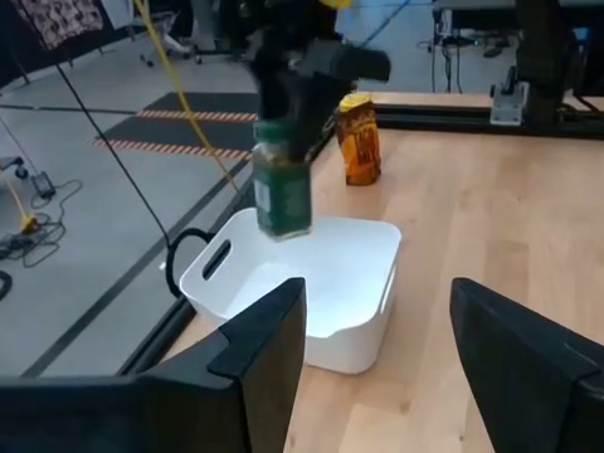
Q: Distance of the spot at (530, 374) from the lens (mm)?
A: Around 66 mm.
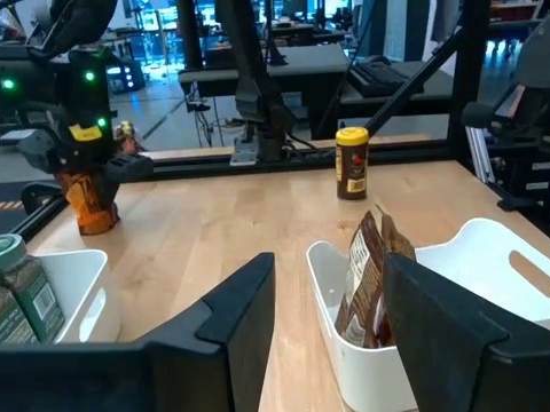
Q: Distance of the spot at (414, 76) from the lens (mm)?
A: Around 643 mm.
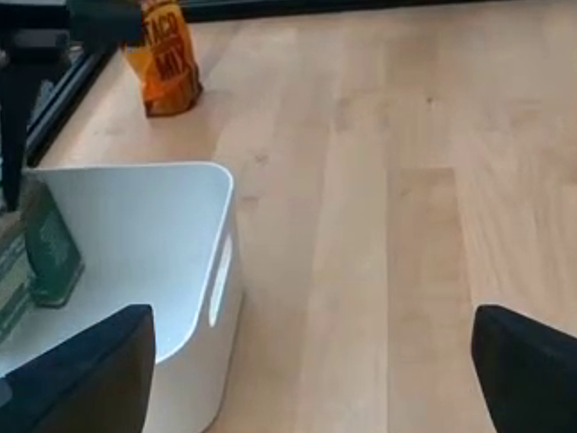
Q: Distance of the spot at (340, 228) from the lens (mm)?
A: Around 398 mm.
